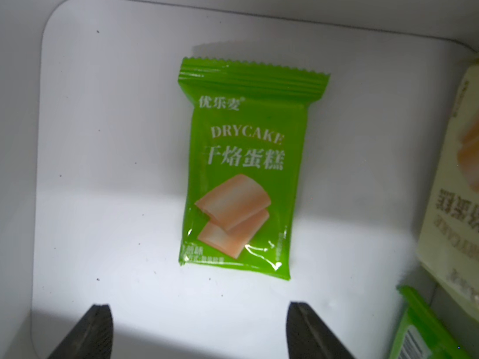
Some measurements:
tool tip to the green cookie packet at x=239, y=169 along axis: 41 mm
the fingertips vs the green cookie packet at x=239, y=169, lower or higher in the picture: Lower
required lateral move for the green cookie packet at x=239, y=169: Right
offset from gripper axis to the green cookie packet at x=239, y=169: 13 mm to the right, then 31 mm up
